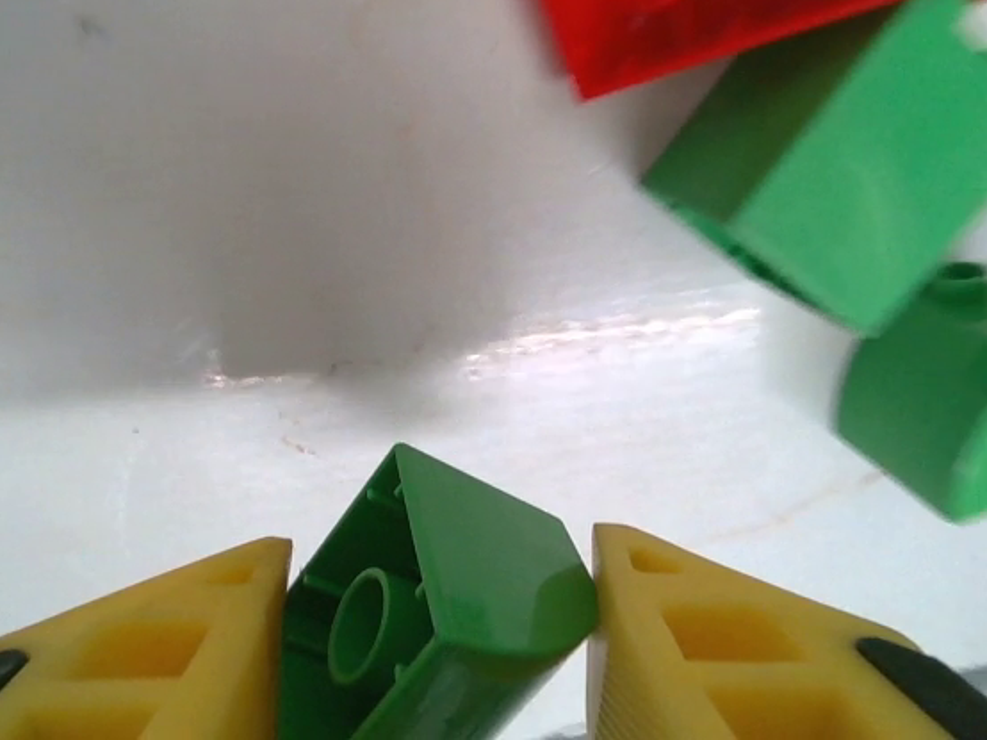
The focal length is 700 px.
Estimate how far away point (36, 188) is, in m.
0.113
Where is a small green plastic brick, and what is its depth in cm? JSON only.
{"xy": [442, 601], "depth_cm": 6.8}
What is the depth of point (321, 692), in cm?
8.1
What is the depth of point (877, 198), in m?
0.098
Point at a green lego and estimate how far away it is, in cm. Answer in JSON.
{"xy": [916, 393], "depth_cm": 12.7}
